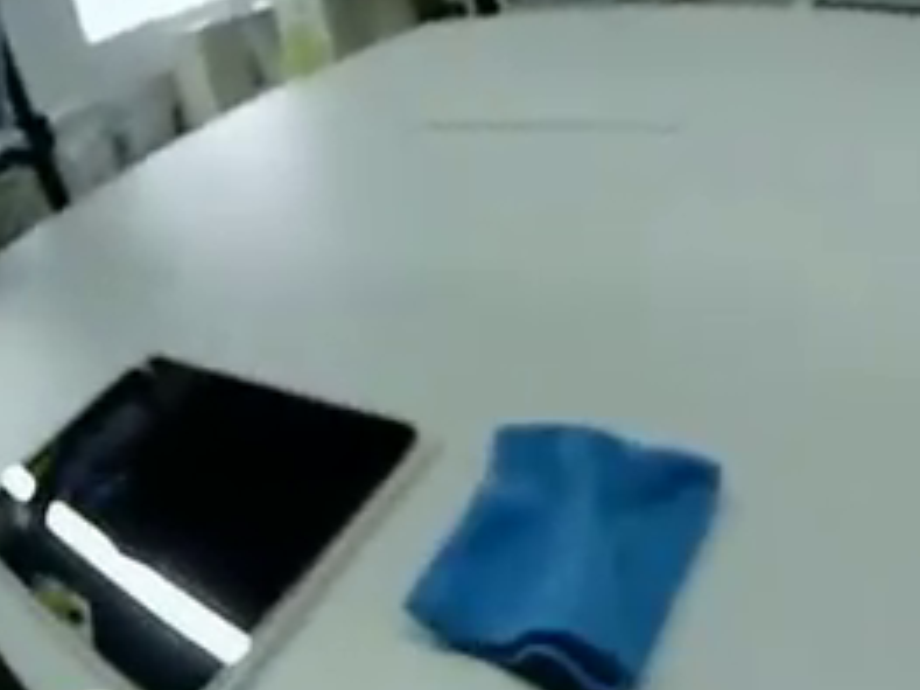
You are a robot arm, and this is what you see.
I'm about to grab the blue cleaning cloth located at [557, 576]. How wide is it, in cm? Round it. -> 8 cm
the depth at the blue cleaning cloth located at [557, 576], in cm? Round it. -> 23 cm
